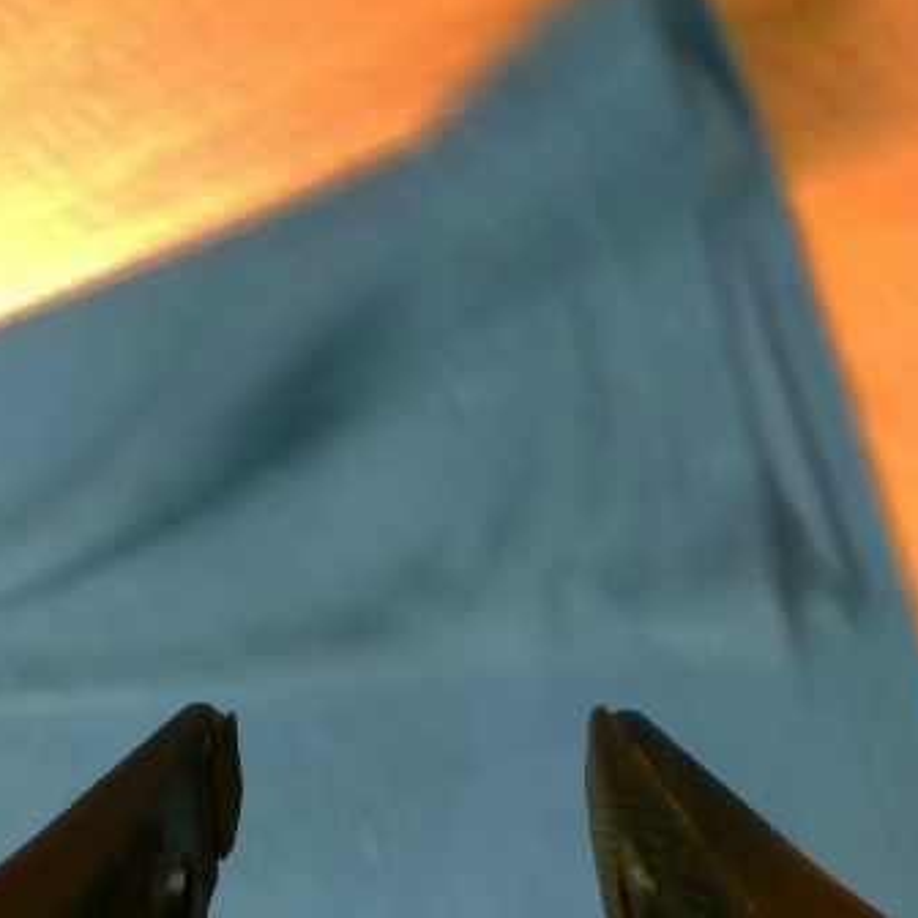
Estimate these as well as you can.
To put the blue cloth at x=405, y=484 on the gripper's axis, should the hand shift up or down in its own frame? down
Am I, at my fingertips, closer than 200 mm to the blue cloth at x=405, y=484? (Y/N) Y
